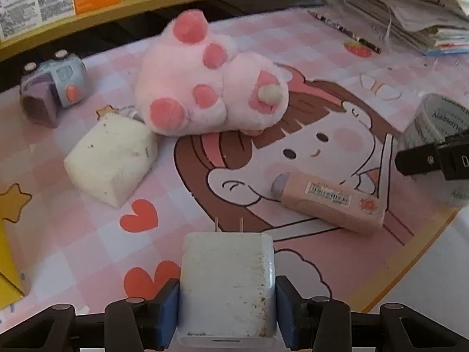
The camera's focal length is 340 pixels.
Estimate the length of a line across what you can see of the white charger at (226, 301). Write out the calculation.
Actual size ≈ 5.0 cm
Opposite edges: (226, 232), (226, 347)
Size in pixels = 347 - 232 = 115 px
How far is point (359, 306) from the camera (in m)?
0.18
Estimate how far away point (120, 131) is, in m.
0.21
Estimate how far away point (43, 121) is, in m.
0.25
